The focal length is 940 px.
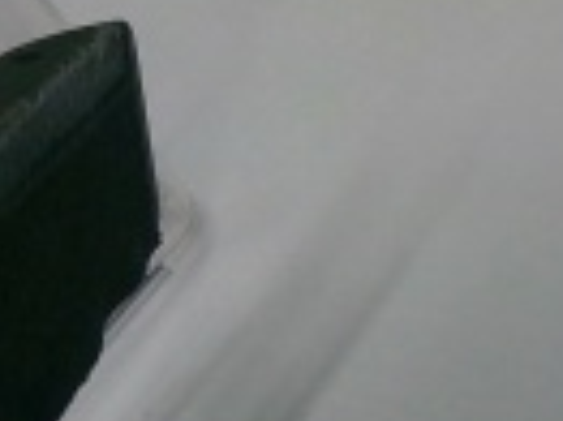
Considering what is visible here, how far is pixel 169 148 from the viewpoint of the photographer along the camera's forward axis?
21.5 centimetres

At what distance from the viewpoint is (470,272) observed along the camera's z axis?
17.0cm

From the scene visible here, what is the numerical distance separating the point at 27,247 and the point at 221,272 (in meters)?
0.111

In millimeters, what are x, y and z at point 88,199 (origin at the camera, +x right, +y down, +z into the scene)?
(-16, -1, 88)

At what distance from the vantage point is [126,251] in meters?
0.095

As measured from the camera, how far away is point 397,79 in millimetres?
203

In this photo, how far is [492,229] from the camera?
0.173 metres

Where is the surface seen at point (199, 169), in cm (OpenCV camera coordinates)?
(-1.6, -0.9, 20.8)

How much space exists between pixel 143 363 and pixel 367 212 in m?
0.049

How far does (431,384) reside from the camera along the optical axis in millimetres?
161

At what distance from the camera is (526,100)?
0.187m

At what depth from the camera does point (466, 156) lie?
185 mm

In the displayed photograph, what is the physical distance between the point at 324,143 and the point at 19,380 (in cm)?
12.5

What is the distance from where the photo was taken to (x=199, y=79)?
0.224 meters

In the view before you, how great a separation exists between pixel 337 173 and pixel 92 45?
106 mm

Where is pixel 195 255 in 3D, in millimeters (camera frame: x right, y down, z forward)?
(-16, 8, 195)
